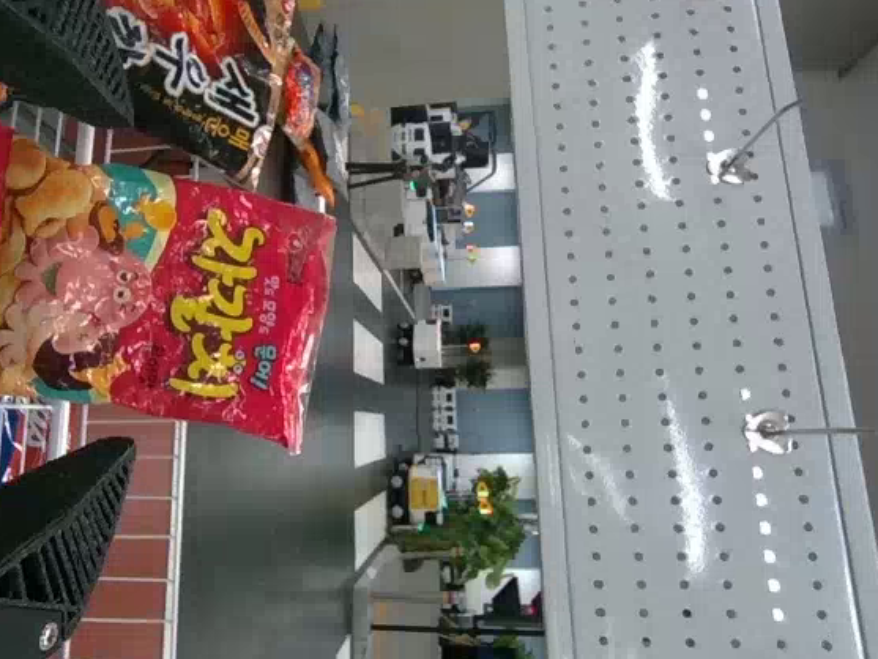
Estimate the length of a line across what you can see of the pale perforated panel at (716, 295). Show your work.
Real size ≈ 19.1 cm
Opposite edges: (526, 309), (829, 288)
Size in pixels = √((829 − 526)² + (309 − 288)²) = 304 px
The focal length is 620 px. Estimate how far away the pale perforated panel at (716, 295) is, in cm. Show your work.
Distance = focal length × real size ÷ size in pixels = 620 × 19.1 ÷ 304 = 39.0 cm
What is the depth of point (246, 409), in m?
0.406
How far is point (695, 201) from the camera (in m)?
0.415
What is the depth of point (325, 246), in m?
0.475
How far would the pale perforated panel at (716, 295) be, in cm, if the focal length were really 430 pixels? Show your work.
Distance = focal length × real size ÷ size in pixels = 430 × 19.1 ÷ 304 = 27.0 cm
